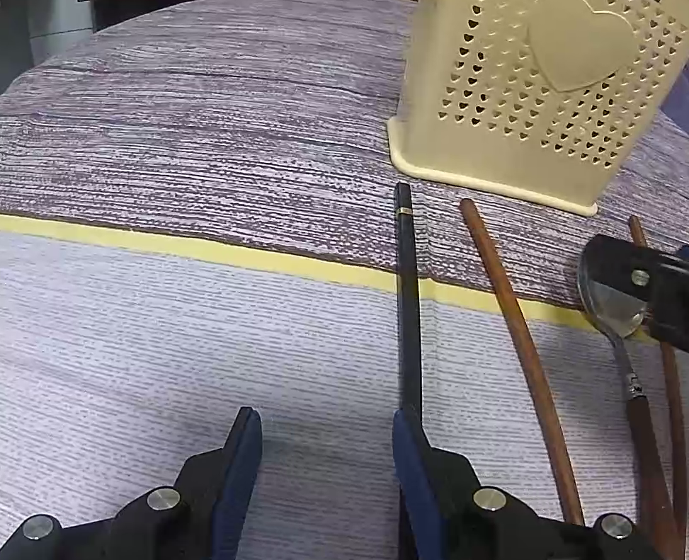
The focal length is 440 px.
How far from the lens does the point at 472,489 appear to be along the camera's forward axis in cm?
8.0

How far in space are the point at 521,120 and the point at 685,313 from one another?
13.7cm

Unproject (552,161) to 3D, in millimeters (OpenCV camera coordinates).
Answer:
(113, -65, 211)

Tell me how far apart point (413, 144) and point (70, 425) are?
197mm

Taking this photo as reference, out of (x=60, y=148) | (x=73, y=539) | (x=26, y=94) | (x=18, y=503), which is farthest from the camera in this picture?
(x=26, y=94)

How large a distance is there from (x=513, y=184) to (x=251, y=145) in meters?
0.145

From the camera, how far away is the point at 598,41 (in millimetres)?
152

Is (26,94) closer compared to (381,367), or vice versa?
(381,367)

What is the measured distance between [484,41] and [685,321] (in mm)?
141

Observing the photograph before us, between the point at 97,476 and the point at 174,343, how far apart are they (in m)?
0.053

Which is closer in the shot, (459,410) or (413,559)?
(413,559)

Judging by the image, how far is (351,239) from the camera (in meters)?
0.186

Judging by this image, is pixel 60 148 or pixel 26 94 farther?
pixel 26 94

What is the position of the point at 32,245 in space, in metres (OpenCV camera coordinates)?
(-0.137, -0.018, 0.156)

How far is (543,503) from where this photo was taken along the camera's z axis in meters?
0.121

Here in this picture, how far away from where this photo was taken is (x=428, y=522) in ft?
0.253

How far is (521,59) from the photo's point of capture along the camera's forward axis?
6.62 inches

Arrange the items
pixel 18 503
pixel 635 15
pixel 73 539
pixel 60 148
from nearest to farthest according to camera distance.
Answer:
pixel 73 539 → pixel 18 503 → pixel 635 15 → pixel 60 148

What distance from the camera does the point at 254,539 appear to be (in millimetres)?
104

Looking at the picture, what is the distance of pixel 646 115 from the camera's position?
0.179 m

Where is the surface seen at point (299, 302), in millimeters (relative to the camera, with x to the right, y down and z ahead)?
(-17, 8, 160)

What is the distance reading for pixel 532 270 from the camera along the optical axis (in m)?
0.194

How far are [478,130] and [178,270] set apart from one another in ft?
0.511
